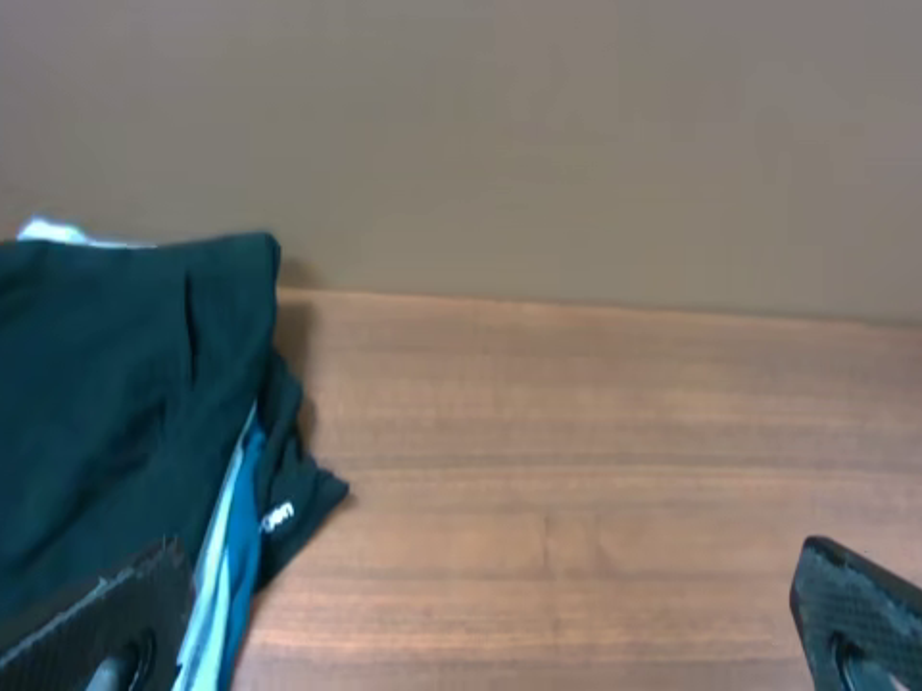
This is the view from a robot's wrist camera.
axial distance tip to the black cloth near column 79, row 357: 294 mm
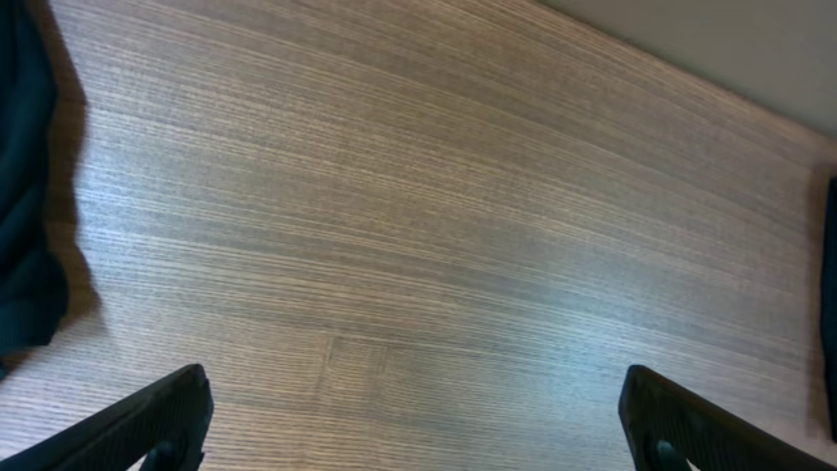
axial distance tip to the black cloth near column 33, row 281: 107 mm
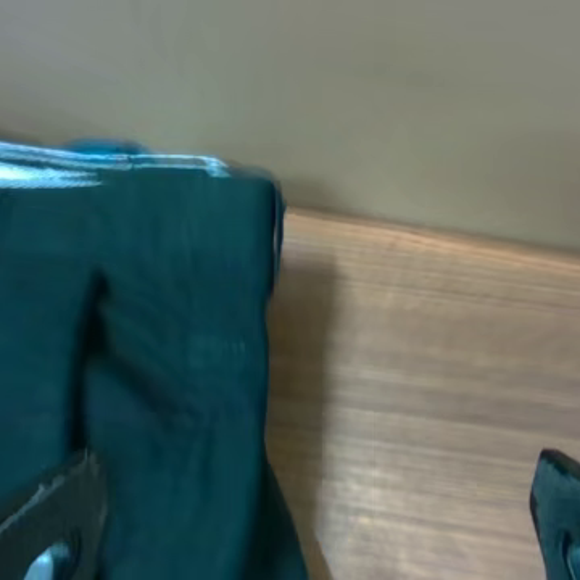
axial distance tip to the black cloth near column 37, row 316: 99 mm
